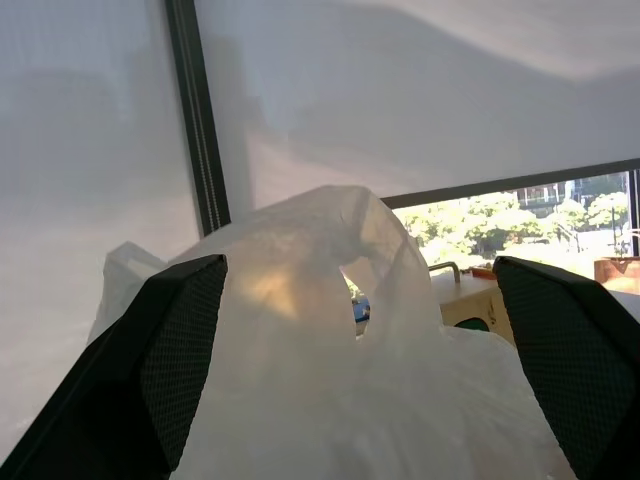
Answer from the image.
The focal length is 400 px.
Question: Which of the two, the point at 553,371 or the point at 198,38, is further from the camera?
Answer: The more distant is the point at 198,38.

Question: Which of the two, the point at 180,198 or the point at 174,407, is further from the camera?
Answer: The more distant is the point at 180,198.

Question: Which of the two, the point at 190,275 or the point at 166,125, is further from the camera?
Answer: The more distant is the point at 166,125.

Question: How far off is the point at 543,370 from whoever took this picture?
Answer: It's about 8.5 cm away.

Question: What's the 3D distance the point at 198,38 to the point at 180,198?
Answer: Around 29.4 cm, point to point.

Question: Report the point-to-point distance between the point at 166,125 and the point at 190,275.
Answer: About 69.9 cm apart.

